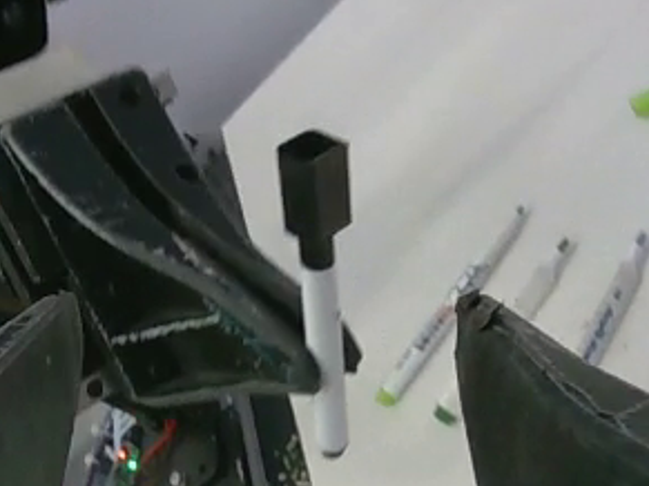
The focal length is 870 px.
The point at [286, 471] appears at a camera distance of 21.1 in.
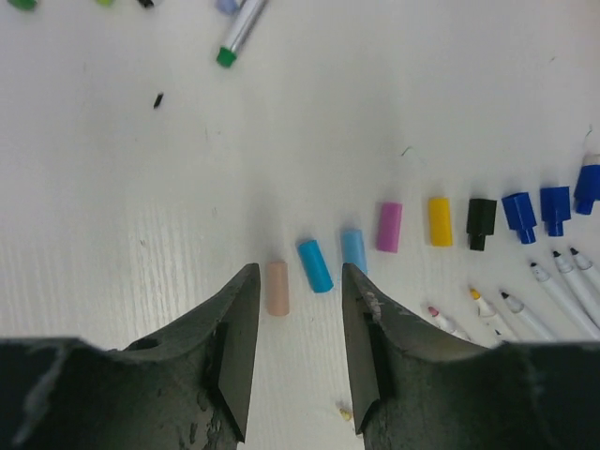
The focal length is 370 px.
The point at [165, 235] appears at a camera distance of 8.2 in.
